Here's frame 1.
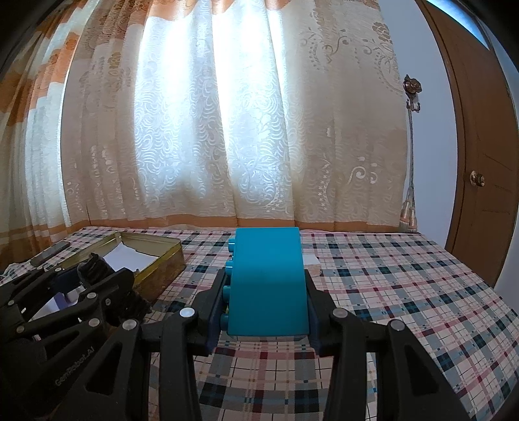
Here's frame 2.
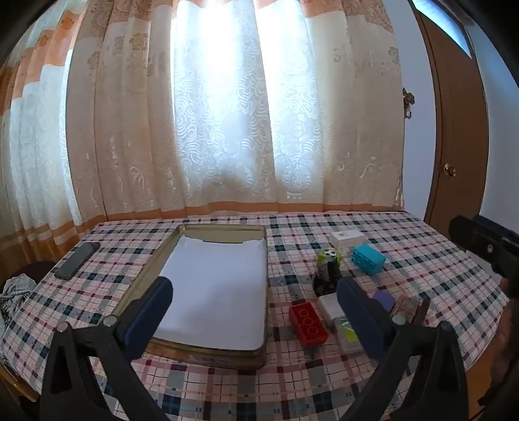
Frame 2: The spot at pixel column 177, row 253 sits 39.6 cm from the camera.
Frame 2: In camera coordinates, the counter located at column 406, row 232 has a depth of 47.9 cm.
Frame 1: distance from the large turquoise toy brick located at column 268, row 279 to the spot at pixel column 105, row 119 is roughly 69.1 cm
